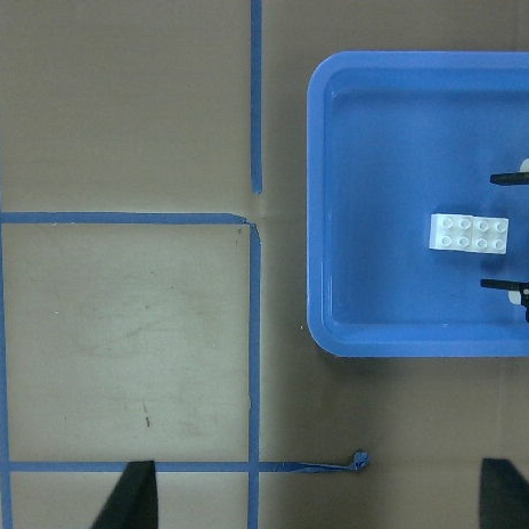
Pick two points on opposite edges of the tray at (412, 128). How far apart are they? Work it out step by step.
Real size ≈ 26.3 cm
Edge pixels: (474, 53), (474, 355)
Size in pixels = 355 - 53 = 302 px
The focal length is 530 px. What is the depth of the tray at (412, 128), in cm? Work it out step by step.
Depth = focal length * real size / size in pixels = 530 * 26.3 / 302 = 46.2 cm
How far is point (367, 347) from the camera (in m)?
0.475
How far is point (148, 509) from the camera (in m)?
0.136
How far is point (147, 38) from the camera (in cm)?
47.8
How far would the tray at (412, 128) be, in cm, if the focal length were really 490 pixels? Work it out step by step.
Depth = focal length * real size / size in pixels = 490 * 26.3 / 302 = 42.7 cm
